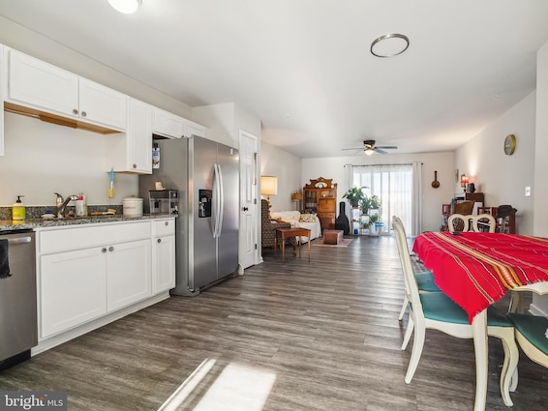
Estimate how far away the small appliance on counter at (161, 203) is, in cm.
300.8
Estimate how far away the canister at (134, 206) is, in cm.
287.9
